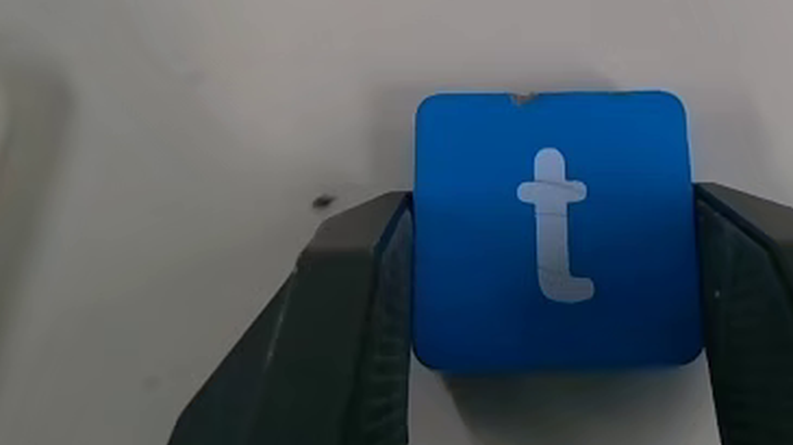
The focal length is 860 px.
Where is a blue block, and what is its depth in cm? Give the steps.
Position in the image: (557, 265)
Edge pixels: (554, 95), (557, 371)
Size in the image = √((557 − 554)² + (371 − 95)²) = 276 px
Real size ≈ 3.1 cm
Depth = focal length × real size / size in the image = 860 × 3.1 / 276 = 9.7 cm
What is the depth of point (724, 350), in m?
0.085
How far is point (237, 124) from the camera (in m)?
0.112
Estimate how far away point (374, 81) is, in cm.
11.5
